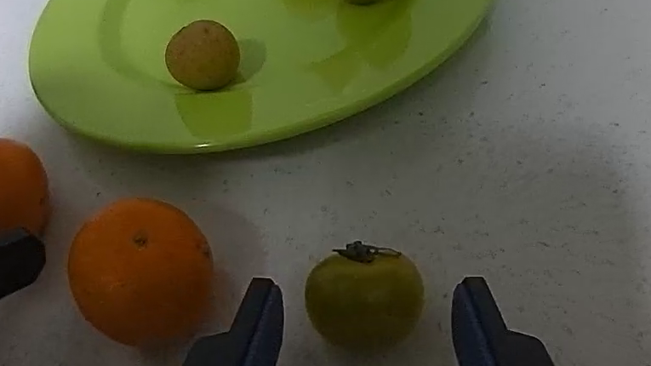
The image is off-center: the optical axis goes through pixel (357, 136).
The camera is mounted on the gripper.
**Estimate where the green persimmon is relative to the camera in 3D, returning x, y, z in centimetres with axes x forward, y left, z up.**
[11.7, 0.1, -3.4]

